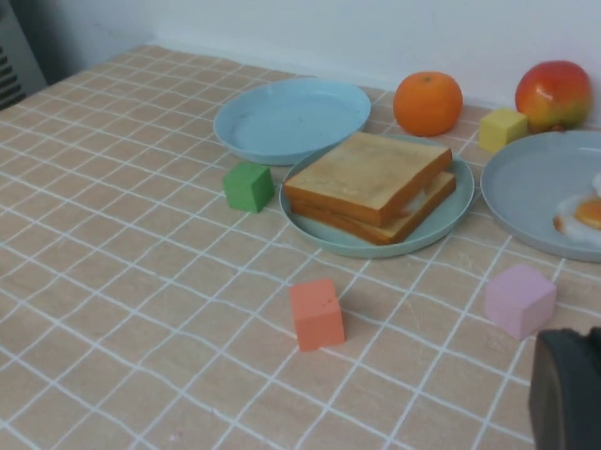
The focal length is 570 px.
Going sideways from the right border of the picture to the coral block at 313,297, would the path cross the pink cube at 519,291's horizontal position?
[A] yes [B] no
[A] yes
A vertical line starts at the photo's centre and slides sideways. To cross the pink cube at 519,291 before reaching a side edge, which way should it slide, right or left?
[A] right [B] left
[A] right
